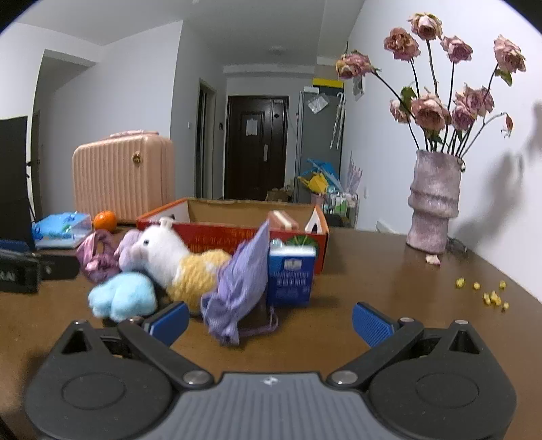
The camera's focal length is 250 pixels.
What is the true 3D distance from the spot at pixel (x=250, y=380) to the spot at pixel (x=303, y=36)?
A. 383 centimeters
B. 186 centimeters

A.

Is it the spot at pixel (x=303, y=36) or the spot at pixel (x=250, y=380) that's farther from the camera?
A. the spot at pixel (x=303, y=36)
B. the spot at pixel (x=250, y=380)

A.

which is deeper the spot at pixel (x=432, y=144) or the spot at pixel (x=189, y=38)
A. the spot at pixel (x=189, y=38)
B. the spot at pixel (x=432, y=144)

A.

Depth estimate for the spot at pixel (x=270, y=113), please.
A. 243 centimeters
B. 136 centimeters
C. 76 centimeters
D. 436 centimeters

D.

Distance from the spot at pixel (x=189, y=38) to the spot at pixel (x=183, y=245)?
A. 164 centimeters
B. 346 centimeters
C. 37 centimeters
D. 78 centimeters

B.

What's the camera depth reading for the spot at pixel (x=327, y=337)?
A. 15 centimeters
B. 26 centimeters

B.

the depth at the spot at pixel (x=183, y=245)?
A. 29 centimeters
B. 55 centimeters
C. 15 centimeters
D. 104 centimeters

A.

